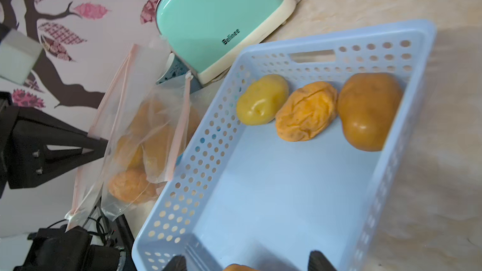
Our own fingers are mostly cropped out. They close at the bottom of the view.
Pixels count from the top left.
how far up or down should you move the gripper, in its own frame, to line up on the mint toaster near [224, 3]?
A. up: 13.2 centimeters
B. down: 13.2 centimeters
A
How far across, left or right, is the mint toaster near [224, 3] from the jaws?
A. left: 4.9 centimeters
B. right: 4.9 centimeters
A
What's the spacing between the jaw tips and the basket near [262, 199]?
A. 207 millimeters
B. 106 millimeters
A
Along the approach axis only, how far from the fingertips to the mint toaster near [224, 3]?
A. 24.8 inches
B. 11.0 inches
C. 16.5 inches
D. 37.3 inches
C
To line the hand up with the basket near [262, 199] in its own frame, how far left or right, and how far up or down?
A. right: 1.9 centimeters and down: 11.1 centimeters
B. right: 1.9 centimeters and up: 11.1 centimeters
A
